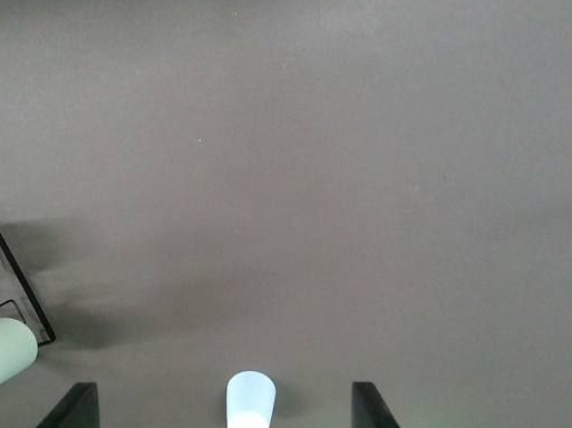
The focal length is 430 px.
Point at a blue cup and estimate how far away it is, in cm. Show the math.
Position in the image: (251, 408)
Edges: (225, 408), (273, 408)
Apparent size = 273 - 225 = 48 px
True size ≈ 6.9 cm
Depth = focal length * true size / apparent size = 430 * 6.9 / 48 = 61.8 cm
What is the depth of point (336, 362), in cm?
65.1
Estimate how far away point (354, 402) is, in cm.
14.6
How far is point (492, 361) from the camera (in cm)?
63.6
